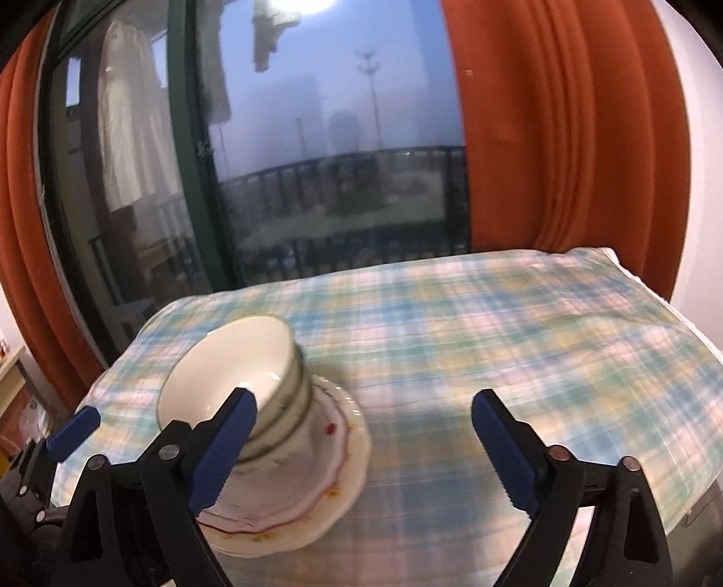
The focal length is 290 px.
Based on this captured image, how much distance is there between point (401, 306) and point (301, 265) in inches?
17.31

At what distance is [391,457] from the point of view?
0.24 metres

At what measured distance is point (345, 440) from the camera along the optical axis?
21.1cm

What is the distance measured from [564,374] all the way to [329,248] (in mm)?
666

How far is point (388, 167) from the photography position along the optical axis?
70.8cm

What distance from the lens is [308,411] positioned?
0.613ft

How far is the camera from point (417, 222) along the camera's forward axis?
77.7 cm

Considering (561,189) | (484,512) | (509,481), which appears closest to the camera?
(509,481)

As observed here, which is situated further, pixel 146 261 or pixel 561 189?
pixel 146 261

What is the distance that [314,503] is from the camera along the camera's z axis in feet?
0.53

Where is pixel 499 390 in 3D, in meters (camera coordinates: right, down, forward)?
(0.155, 0.107, 0.287)

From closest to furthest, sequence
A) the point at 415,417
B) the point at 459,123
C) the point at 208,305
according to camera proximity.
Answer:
the point at 415,417 → the point at 208,305 → the point at 459,123

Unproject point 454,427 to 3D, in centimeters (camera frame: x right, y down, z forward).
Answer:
(9.3, 13.2, 25.7)

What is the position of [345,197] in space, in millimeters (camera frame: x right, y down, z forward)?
(-41, -255, 747)

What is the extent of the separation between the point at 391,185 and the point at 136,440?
768 millimetres

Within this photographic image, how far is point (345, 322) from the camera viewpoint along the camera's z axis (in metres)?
0.46

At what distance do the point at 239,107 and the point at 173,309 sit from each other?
1.823ft

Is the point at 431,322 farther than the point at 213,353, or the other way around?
the point at 431,322

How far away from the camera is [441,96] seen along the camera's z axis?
60.9 centimetres

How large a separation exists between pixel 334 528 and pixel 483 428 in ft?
0.58

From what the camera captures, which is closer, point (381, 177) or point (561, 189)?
point (561, 189)

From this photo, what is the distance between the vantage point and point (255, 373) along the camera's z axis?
222 mm

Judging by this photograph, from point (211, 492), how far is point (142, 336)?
2.071 feet
